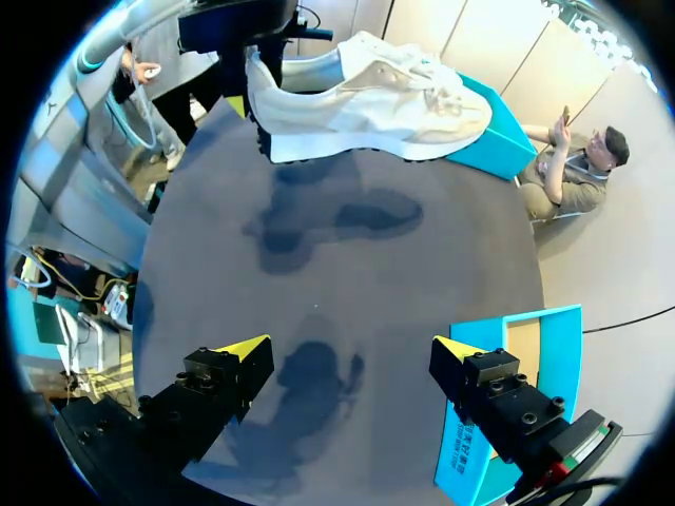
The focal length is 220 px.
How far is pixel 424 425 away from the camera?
1.010ft

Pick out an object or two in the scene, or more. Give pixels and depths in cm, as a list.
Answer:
- shoe (359, 89): 14.7 cm

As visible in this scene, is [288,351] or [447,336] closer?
[288,351]

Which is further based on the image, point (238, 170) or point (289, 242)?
point (238, 170)

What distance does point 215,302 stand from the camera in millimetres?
327

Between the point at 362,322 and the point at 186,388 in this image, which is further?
the point at 362,322

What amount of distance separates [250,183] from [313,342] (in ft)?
1.084

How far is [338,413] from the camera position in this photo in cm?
30.1

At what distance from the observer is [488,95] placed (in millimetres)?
540

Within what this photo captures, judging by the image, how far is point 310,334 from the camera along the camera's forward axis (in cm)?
33.8

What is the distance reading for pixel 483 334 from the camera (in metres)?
0.277

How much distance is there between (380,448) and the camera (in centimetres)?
28.6

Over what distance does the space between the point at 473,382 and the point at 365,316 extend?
0.965 ft

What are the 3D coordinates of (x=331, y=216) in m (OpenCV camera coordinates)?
(-0.038, -0.079, 0.405)

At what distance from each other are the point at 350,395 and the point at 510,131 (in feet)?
2.716

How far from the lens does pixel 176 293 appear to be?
1.040 feet

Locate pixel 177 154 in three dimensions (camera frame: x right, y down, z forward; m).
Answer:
(-1.406, -0.845, 1.225)

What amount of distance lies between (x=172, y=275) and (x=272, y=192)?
0.263m
